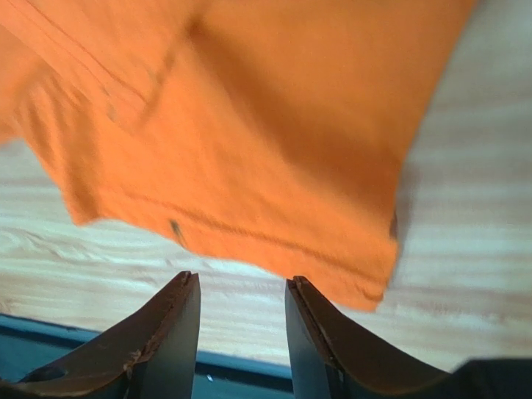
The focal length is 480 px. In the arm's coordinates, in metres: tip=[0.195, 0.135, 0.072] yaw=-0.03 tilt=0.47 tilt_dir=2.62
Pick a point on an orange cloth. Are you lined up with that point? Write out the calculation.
Orange cloth: at (209, 87)
Spot straight below the gripper: (298, 188)
Offset right in the picture ≈ -0.037 m
Offset up in the picture ≈ 0.036 m
Picture right, in the arm's axes = (cos(yaw), sin(yaw)) = (cos(-0.03), sin(-0.03)) = (1.000, -0.030)
Picture up, in the arm's axes = (-sin(yaw), cos(yaw)) = (0.030, 1.000)
Move = offset right × picture right + offset up × picture up = -0.037 × (1.000, -0.030) + 0.036 × (0.030, 1.000) = (-0.036, 0.037) m
Target = tip + move = (0.195, 0.135) + (-0.036, 0.037) = (0.159, 0.172) m
Distance to move = √((-0.036)² + 0.037²) = 0.052 m
Lined up (within 0.02 m)? 0.052 ≥ 0.02, so no
